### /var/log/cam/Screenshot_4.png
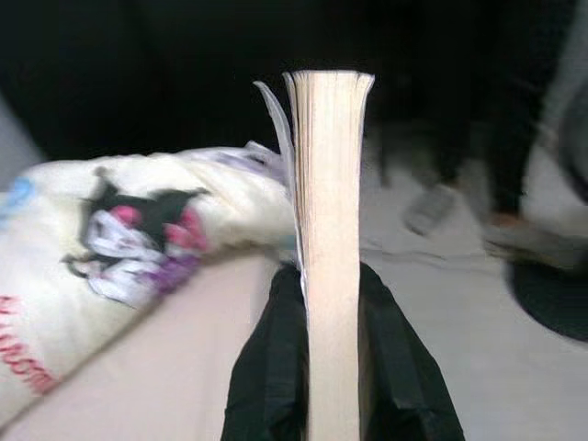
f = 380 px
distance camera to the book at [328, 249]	9cm
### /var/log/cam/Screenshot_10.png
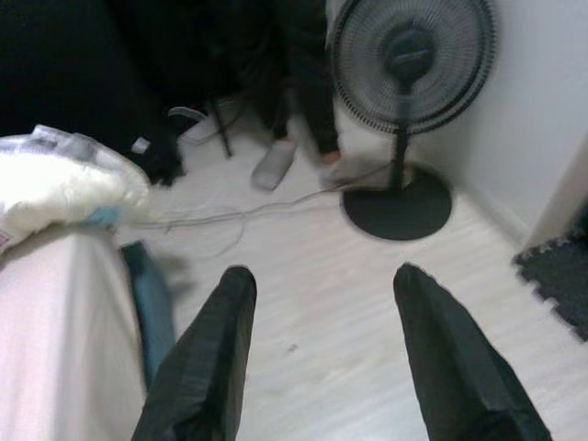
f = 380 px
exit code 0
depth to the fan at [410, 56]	78cm
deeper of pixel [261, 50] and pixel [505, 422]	pixel [261, 50]
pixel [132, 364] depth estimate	54cm
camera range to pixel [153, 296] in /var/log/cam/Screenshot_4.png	47cm
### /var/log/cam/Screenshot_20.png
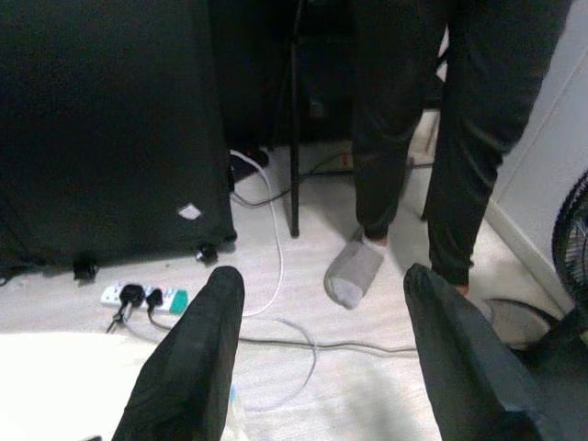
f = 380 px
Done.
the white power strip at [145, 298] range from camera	82cm
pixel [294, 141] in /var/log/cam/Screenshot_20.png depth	89cm
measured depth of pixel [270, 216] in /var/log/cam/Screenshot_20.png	106cm
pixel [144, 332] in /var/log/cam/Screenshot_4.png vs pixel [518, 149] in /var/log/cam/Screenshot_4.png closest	pixel [144, 332] in /var/log/cam/Screenshot_4.png
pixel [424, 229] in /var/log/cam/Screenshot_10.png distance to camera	104cm
